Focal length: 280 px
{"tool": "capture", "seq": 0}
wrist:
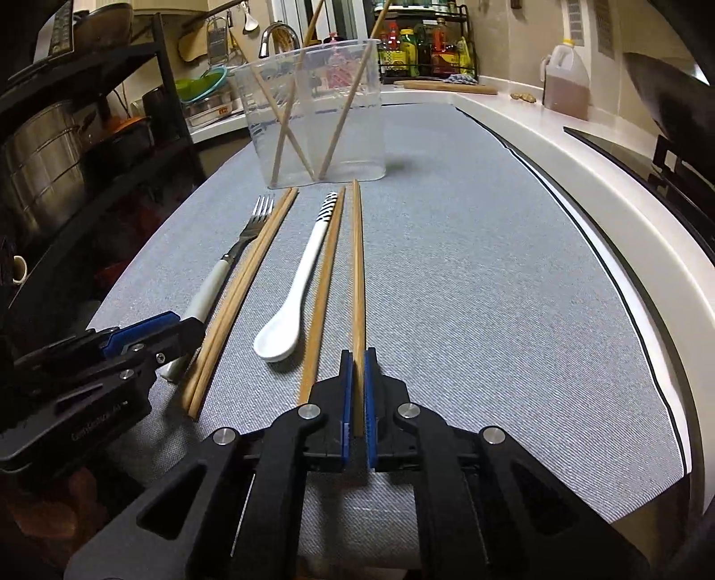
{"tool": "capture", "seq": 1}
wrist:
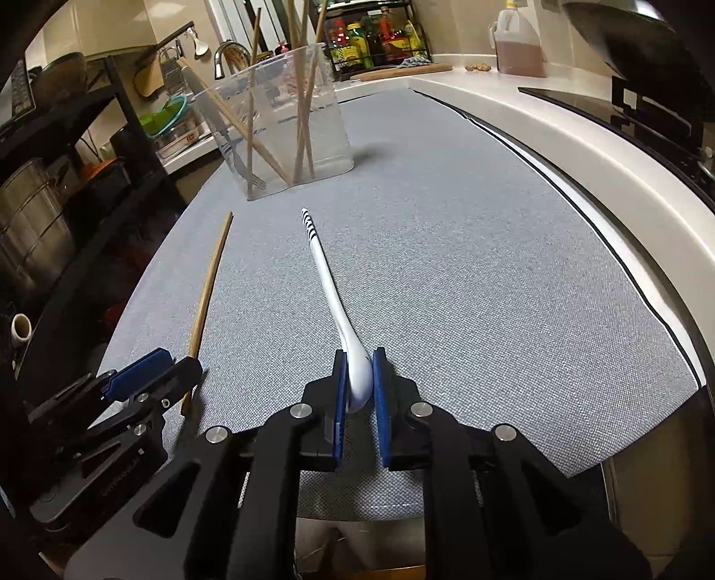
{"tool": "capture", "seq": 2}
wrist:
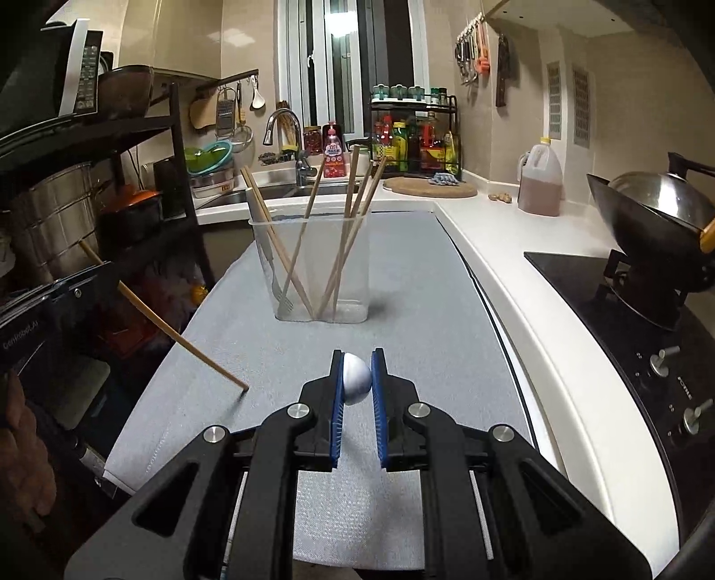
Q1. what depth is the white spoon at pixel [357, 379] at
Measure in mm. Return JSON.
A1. {"result_mm": 113}

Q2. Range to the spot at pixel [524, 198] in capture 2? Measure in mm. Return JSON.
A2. {"result_mm": 696}

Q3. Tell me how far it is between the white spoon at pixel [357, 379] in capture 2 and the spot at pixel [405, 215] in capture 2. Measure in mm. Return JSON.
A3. {"result_mm": 716}

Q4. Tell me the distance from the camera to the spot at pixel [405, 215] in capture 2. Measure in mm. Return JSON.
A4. {"result_mm": 765}

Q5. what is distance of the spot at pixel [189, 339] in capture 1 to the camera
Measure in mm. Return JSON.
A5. {"result_mm": 173}

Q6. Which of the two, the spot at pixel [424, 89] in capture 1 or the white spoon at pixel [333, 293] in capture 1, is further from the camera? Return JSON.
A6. {"result": "spot at pixel [424, 89] in capture 1"}

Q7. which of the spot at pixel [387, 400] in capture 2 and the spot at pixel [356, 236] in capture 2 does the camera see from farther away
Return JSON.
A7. {"result": "spot at pixel [356, 236] in capture 2"}

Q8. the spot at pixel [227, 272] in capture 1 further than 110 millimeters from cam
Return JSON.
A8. {"result": true}

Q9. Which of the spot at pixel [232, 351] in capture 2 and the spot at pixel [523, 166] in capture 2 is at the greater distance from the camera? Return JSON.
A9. {"result": "spot at pixel [523, 166] in capture 2"}

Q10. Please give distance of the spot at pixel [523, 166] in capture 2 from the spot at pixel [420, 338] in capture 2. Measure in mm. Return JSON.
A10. {"result_mm": 735}

